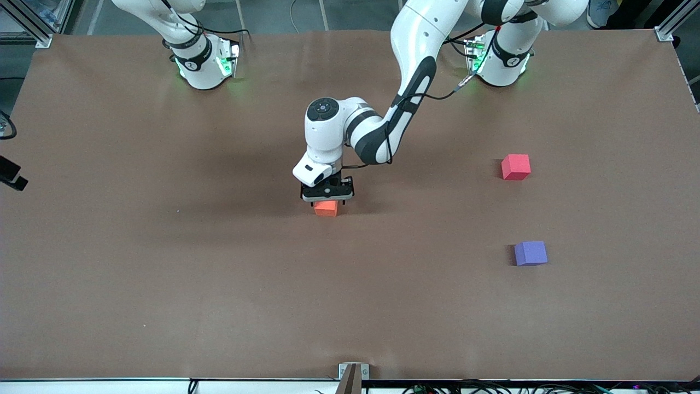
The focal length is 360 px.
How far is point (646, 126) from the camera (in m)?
1.218
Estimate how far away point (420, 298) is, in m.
1.023
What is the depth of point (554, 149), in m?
1.189
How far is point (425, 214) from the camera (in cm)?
111.1
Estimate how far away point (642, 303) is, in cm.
100.6
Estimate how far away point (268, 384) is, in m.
0.965
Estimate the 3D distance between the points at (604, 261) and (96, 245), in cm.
152.0
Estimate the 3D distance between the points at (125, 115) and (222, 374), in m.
0.927
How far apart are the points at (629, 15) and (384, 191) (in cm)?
217.4
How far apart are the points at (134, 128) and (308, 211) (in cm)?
68.5
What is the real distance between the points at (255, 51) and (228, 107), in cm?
25.8
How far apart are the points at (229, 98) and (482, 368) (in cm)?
116.4
